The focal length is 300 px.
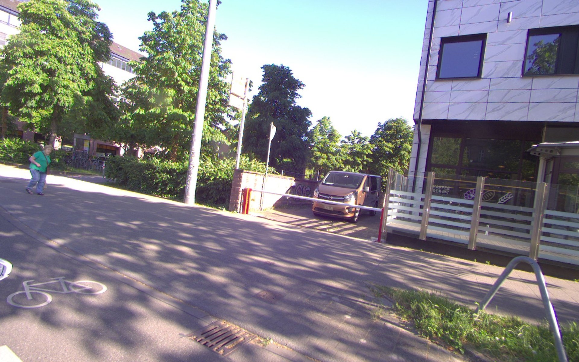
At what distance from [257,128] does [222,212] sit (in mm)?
13657

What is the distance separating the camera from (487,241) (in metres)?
8.16

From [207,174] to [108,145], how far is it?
5904cm

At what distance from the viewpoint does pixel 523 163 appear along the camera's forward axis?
37.6 feet

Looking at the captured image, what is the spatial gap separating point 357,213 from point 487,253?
487cm

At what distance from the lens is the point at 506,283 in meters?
5.90

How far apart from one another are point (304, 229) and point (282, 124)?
14.9m

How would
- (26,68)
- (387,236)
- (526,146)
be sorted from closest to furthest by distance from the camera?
(387,236)
(526,146)
(26,68)

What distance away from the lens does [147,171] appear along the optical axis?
552 inches

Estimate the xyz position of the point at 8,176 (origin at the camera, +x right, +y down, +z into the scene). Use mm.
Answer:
(-13584, -579, 14336)

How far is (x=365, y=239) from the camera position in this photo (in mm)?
9035

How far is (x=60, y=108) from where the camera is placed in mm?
22408

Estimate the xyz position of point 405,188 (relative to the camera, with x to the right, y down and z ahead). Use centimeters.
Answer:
(447, -3, 1159)

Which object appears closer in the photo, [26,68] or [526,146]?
[526,146]

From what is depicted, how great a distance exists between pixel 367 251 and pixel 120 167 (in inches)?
514

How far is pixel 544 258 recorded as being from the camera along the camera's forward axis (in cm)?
697

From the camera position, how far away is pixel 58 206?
836 cm

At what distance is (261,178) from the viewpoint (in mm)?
12046

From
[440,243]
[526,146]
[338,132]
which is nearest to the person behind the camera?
[440,243]

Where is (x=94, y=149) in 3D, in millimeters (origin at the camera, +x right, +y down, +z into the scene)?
(-36894, -7184, 55957)

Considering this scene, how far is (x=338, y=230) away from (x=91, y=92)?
2332 cm

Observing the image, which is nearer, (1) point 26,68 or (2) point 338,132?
(1) point 26,68

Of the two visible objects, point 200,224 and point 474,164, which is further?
point 474,164
